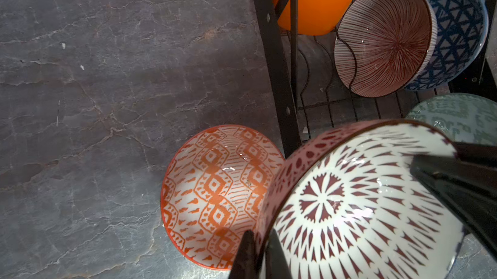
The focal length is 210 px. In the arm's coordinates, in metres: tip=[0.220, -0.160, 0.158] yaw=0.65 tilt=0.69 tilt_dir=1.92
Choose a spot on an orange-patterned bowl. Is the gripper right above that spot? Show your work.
Orange-patterned bowl: pixel (215, 195)
Spot straight below the gripper: (259, 239)
Offset right in the picture ≈ -0.015 m
Offset up in the picture ≈ 0.001 m
Picture right, in the arm's axes = (cos(yaw), sin(yaw)) = (cos(0.65), sin(0.65)) = (0.796, 0.605)
Picture up, in the arm's axes = (-sin(yaw), cos(yaw)) = (-0.605, 0.796)
Move = offset right * picture right + offset up * picture up = -0.015 * (0.796, 0.605) + 0.001 * (-0.605, 0.796) = (-0.013, -0.008) m
Goal = tip + move = (0.220, -0.160) + (-0.013, -0.008) = (0.207, -0.168) m
Length of the move = sqrt((-0.013)^2 + (-0.008)^2) = 0.015 m
Lined up (within 0.02 m)? 0.015 < 0.02, so yes
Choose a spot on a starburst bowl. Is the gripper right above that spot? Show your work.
Starburst bowl: pixel (356, 220)
Spot straight below the gripper: (259, 239)
Offset right in the picture ≈ 0.075 m
Offset up in the picture ≈ -0.003 m
Picture right, in the arm's axes = (cos(yaw), sin(yaw)) = (cos(0.65), sin(0.65)) = (0.796, 0.605)
Picture up, in the arm's axes = (-sin(yaw), cos(yaw)) = (-0.605, 0.796)
Move = offset right * picture right + offset up * picture up = 0.075 * (0.796, 0.605) + (-0.003) * (-0.605, 0.796) = (0.062, 0.043) m
Goal = tip + move = (0.220, -0.160) + (0.062, 0.043) = (0.282, -0.117) m
Length of the move = sqrt(0.062^2 + 0.043^2) = 0.075 m
Lined up (within 0.02 m)? 0.075 >= 0.02, so no
